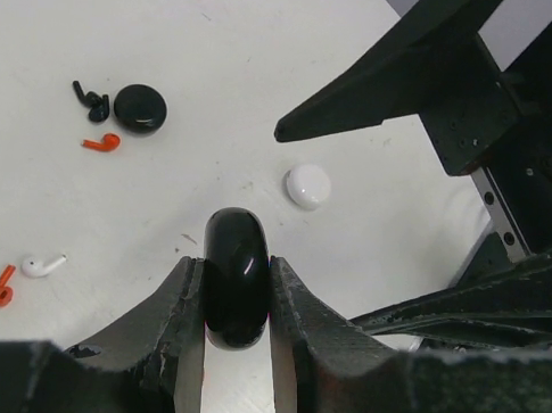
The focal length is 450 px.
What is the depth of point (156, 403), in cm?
6.3
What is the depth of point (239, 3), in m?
0.53
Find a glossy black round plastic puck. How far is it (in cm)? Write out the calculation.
Position in the image: (235, 234)
Endpoints: (236, 207), (236, 349)
Apparent size = 349 - 207 = 142 px
True size: about 4.7 cm
Depth = focal length * true size / apparent size = 450 * 4.7 / 142 = 14.9 cm
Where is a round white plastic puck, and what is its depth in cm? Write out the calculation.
Position in the image: (307, 187)
Endpoints: (307, 164), (307, 211)
Apparent size = 211 - 164 = 47 px
True size: about 5.1 cm
Depth = focal length * true size / apparent size = 450 * 5.1 / 47 = 48.8 cm
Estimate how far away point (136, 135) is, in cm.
42.0
